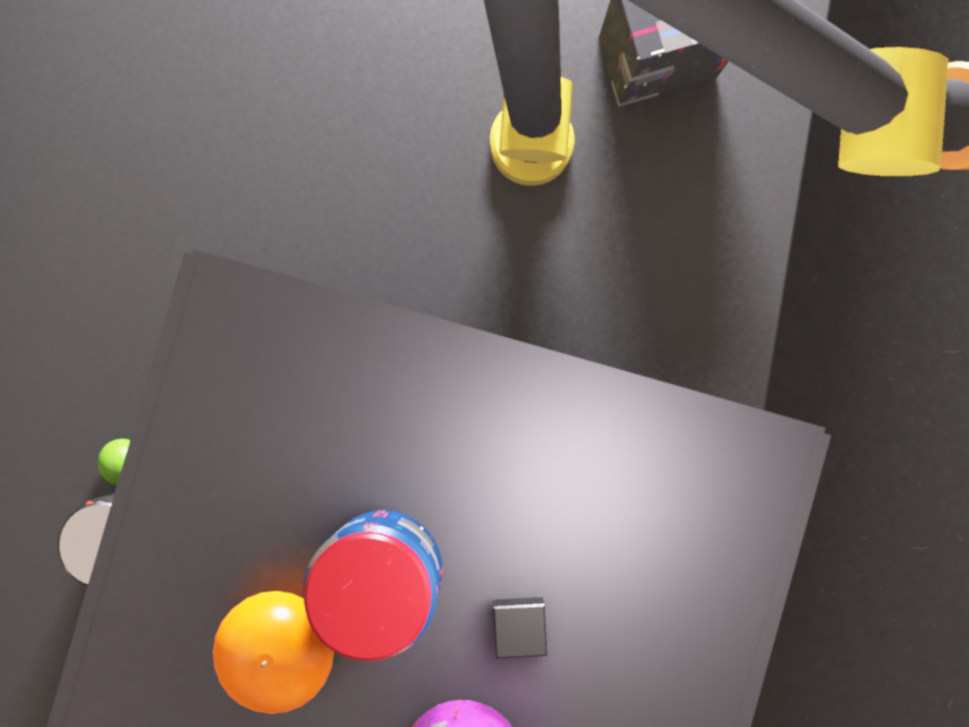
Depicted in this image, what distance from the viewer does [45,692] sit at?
4.173 feet

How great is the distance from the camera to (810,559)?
191.0 cm

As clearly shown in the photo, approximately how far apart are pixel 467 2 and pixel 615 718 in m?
0.731

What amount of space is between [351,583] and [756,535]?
0.873ft

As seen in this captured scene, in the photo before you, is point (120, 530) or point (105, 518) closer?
point (120, 530)

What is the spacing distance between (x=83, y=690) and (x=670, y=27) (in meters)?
0.681

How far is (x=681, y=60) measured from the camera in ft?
3.799

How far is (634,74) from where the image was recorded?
1.159 meters

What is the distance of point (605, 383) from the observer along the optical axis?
2.736ft

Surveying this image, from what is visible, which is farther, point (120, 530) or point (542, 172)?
point (542, 172)

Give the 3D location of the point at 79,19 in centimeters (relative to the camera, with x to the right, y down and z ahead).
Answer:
(-38.5, -32.7, 128.9)

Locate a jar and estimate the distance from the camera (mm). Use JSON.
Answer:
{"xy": [373, 586], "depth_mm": 709}

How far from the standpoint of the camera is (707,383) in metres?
1.279

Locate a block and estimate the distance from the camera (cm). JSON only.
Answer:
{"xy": [519, 628], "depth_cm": 79.9}

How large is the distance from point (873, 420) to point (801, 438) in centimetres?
114.0

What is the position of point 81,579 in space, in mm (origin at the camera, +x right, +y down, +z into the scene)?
(-335, 180, 1128)

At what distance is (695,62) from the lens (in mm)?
1186

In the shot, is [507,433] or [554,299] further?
[554,299]

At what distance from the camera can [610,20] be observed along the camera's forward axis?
1.189m
